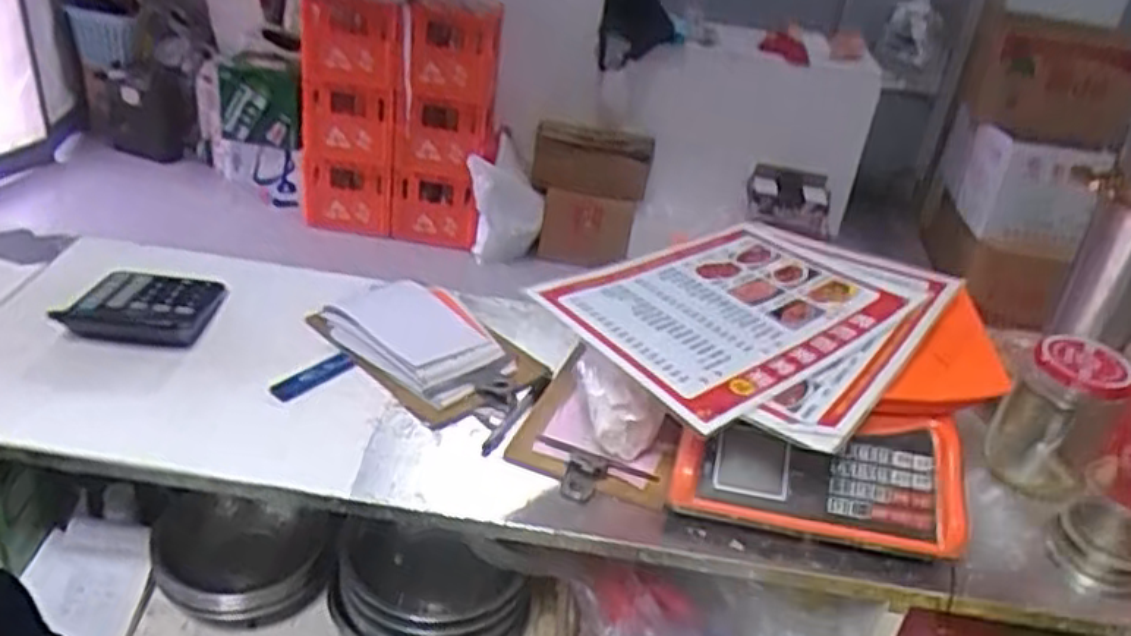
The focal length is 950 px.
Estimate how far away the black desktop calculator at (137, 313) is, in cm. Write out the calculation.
Endpoints: (48, 311), (205, 329)
True span ≈ 15.5 cm
Span in the image = √((205 − 48)² + (329 − 311)²) = 158 px
Depth = focal length × true span / span in the image = 950 × 15.5 / 158 = 93.2 cm
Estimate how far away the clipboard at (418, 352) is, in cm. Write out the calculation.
Endpoints: (305, 318), (548, 377)
True span ≈ 24.9 cm
Span in the image = √((548 − 305)² + (377 − 318)²) = 250 px
Depth = focal length × true span / span in the image = 950 × 24.9 / 250 = 94.6 cm
